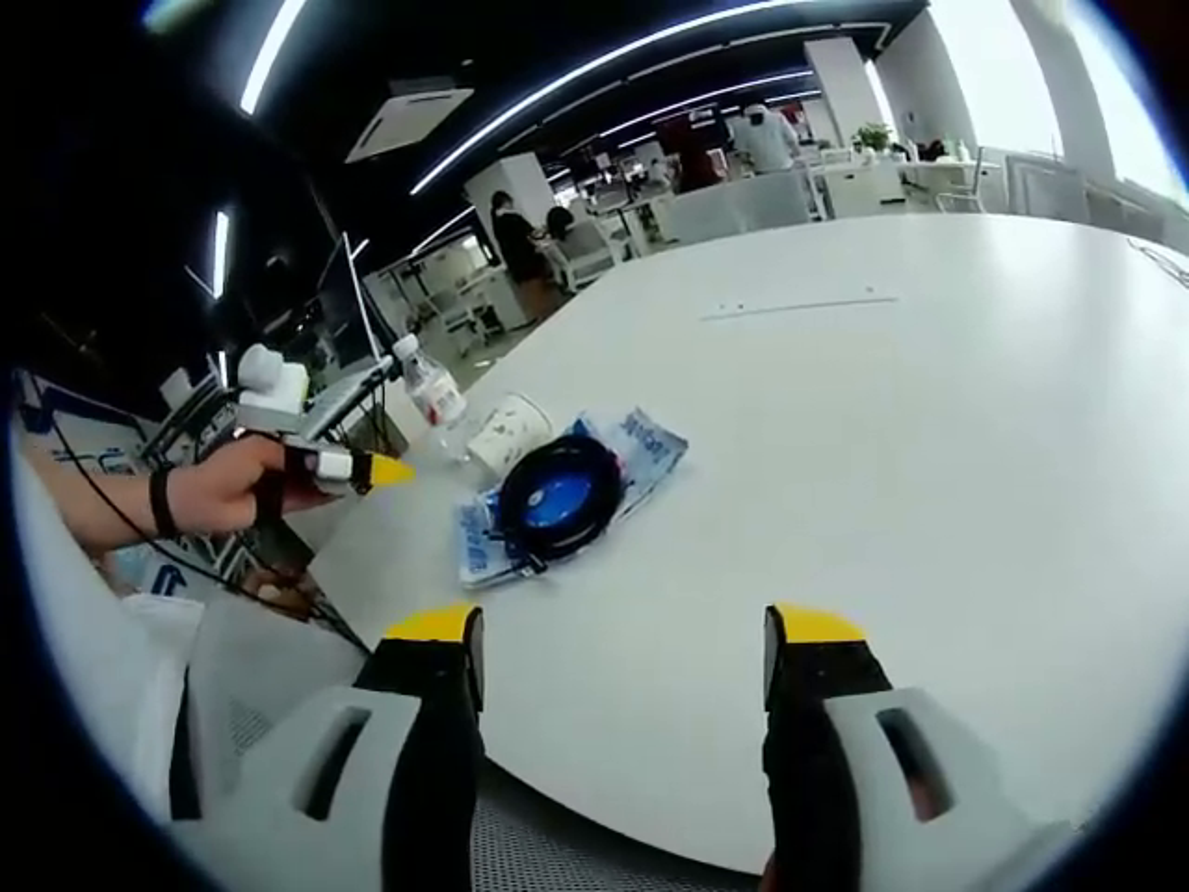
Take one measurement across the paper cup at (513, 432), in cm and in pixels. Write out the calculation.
Real span ≈ 8.7 cm
Opposite edges: (480, 466), (537, 408)
Apparent span = √((537 − 480)² + (466 − 408)²) = 81 px
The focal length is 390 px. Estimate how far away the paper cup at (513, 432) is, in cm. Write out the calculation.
Depth = focal length × real span ÷ apparent span = 390 × 8.7 ÷ 81 = 41.9 cm
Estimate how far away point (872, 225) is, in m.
0.691
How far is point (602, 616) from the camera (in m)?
0.236
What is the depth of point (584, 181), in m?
3.375
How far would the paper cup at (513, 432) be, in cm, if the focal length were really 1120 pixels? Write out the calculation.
Depth = focal length × real span ÷ apparent span = 1120 × 8.7 ÷ 81 = 120.3 cm
